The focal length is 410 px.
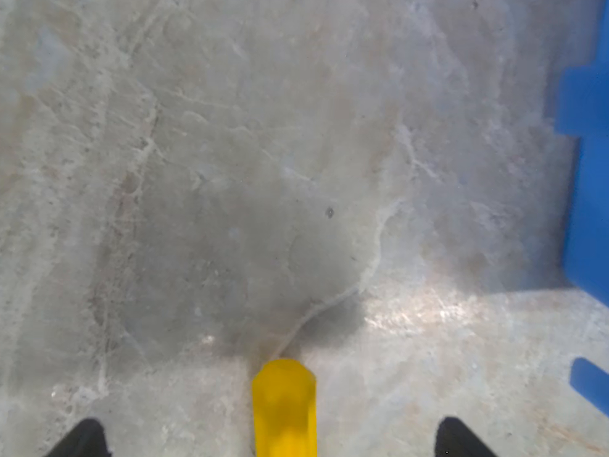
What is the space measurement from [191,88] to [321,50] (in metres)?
0.033

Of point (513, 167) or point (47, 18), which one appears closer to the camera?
point (47, 18)

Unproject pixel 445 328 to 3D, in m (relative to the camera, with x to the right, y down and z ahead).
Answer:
(0.041, 0.027, 0.129)

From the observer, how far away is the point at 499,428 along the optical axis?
0.144m

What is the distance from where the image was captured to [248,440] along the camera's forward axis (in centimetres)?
12.9

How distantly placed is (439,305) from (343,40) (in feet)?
0.246

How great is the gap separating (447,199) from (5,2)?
0.385 ft

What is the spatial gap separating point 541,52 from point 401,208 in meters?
0.051

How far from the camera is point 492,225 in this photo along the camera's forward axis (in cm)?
12.2

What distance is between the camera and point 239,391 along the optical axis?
12.3 centimetres

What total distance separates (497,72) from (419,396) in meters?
0.091

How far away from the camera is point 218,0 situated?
0.093 meters

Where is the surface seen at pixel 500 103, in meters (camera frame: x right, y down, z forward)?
(0.051, -0.031, 0.112)

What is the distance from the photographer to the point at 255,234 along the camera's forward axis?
111mm

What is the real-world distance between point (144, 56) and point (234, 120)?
2.5 centimetres

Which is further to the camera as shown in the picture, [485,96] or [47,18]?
[485,96]

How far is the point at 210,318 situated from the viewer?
0.115 meters

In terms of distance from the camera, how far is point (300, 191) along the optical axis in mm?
109

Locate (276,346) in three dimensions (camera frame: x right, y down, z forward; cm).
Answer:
(-0.8, 3.1, 12.1)

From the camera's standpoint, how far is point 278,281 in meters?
0.116

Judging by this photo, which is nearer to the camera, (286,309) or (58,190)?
(58,190)
